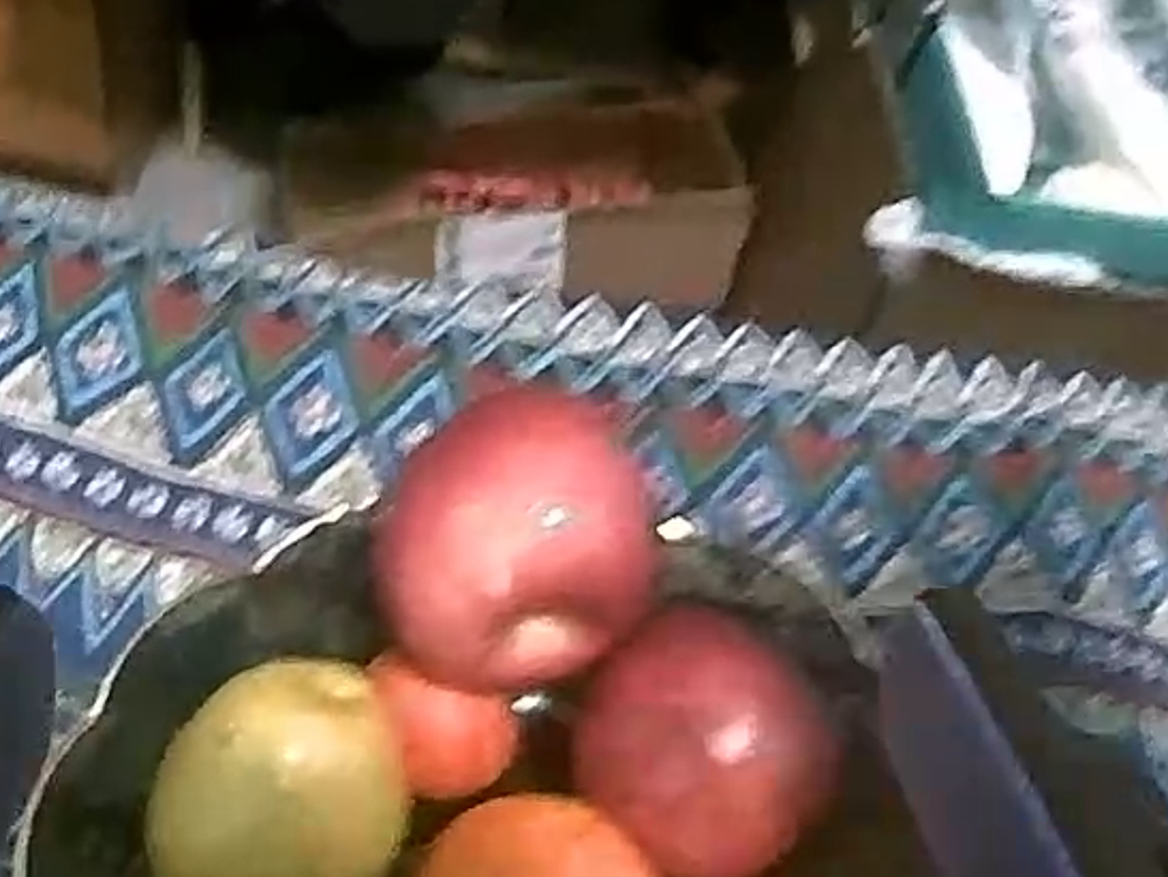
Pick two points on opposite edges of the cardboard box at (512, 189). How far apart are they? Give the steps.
Physical size ~ 30.3 cm
Edges: (284, 172), (751, 208)
Size in pixels = sqrt((751 - 284)**2 + (208 - 172)**2) = 468 px
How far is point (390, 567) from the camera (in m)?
0.30
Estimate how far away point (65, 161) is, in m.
0.91
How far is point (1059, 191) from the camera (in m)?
0.62
